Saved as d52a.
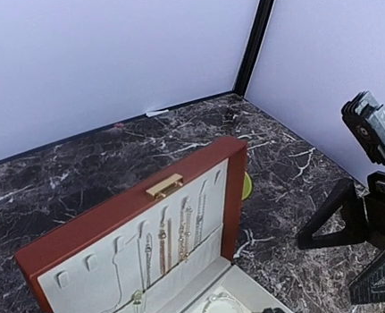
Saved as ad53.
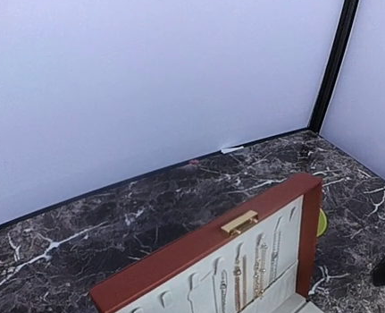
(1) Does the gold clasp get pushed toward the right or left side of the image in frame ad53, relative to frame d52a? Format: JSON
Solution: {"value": "right"}
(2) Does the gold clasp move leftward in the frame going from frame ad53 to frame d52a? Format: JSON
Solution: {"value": "yes"}
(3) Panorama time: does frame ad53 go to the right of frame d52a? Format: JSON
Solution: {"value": "no"}
